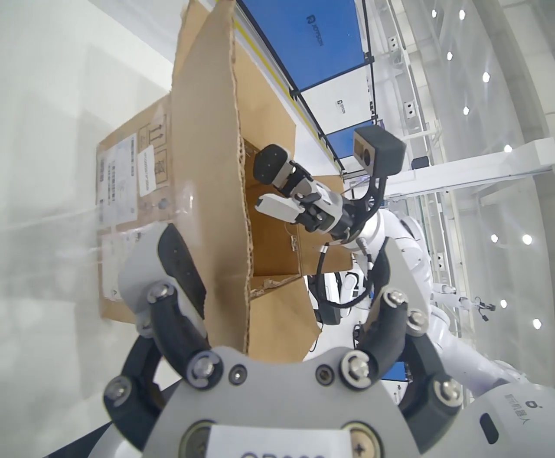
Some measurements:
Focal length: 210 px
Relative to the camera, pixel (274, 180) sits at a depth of 0.30 m.
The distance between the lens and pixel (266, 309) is 0.30 m.
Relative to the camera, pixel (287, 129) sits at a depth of 0.44 m.
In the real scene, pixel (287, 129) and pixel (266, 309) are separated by 0.36 m, point to point.
